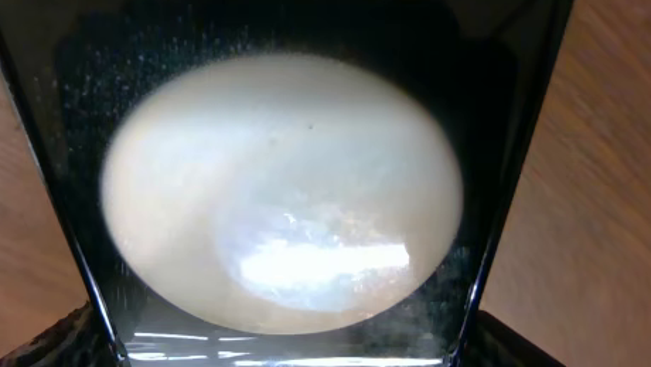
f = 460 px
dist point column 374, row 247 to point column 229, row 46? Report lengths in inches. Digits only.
1.6
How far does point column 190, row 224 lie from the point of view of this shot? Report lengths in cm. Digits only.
7.3
